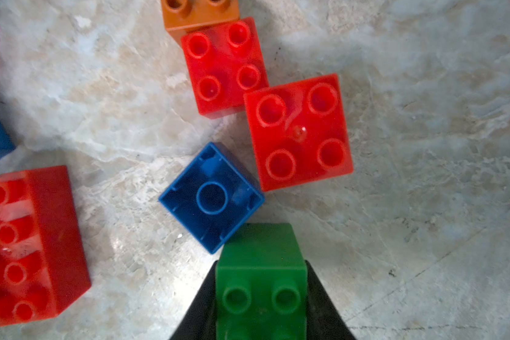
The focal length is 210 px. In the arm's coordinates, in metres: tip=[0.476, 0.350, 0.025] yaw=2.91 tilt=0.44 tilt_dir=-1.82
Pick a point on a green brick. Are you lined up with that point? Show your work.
Green brick: pixel (260, 280)
Spot straight below the gripper: (258, 272)
Offset right in the image ≈ 0.000 m
Offset up in the image ≈ 0.011 m, after correcting for the viewing angle (in raw pixels, the point is below the landing spot)
Image right, in the arm's axes = (cos(yaw), sin(yaw)) = (cos(2.91), sin(2.91)) = (-0.973, 0.230)
Image up, in the arm's axes = (-sin(yaw), cos(yaw)) = (-0.230, -0.973)
Move = offset right * image right + offset up * image up = 0.000 * (-0.973, 0.230) + 0.011 * (-0.230, -0.973) = (-0.003, -0.011) m
New position = tip + move = (0.476, 0.350) + (-0.003, -0.011) = (0.473, 0.339) m
Distance to move = sqrt((-0.003)^2 + (-0.011)^2) = 0.011 m
Lined up (within 0.02 m)? 0.011 < 0.02, so yes
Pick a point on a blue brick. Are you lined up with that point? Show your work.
Blue brick: pixel (213, 197)
Spot straight below the gripper: (258, 272)
Offset right in the image ≈ -0.020 m
Offset up in the image ≈ 0.033 m
Image right, in the arm's axes = (cos(yaw), sin(yaw)) = (cos(2.91), sin(2.91)) = (-0.973, 0.230)
Image up, in the arm's axes = (-sin(yaw), cos(yaw)) = (-0.230, -0.973)
Move = offset right * image right + offset up * image up = -0.020 * (-0.973, 0.230) + 0.033 * (-0.230, -0.973) = (0.012, -0.037) m
New position = tip + move = (0.476, 0.350) + (0.012, -0.037) = (0.488, 0.313) m
Distance to move = sqrt(0.012^2 + (-0.037)^2) = 0.039 m
Lined up (within 0.02 m)? 0.039 >= 0.02, so no
